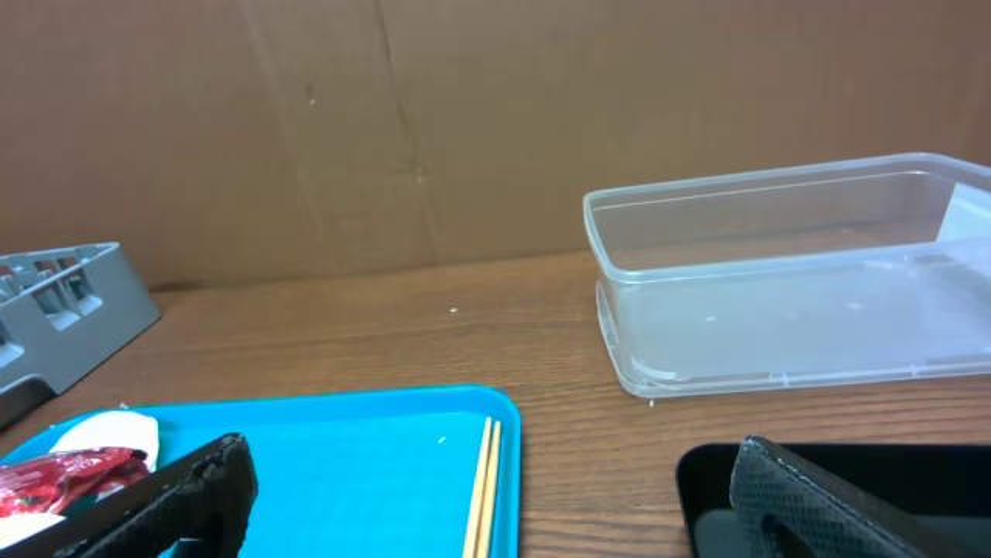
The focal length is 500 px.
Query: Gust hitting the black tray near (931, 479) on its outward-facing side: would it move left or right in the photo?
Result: left
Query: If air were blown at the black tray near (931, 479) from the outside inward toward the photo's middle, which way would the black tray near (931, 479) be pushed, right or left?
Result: left
